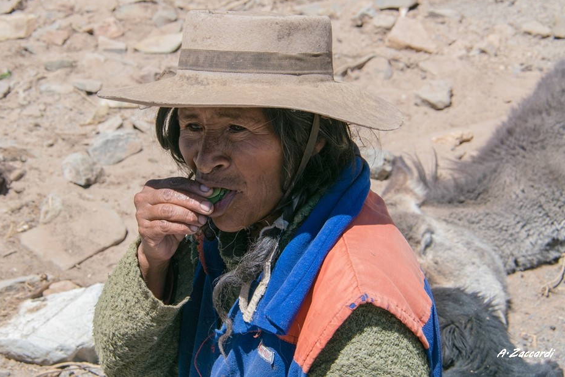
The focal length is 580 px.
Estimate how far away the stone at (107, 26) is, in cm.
664.1
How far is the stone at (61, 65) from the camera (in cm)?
602.7
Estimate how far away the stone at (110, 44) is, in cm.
641.4
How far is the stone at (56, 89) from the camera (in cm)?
569.1
